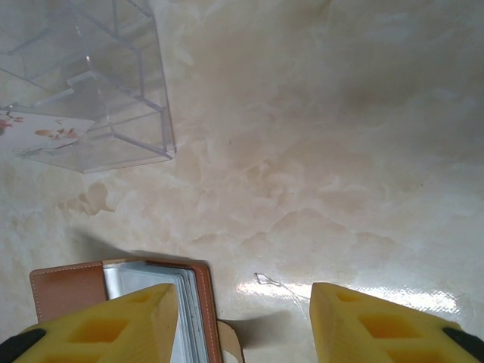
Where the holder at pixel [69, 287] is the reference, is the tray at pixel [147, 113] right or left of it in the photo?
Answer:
Right
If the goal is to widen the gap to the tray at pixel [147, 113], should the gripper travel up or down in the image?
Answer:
Down
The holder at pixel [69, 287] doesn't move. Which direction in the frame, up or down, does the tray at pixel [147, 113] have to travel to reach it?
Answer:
Down
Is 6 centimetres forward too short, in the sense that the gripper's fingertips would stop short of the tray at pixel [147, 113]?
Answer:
Yes
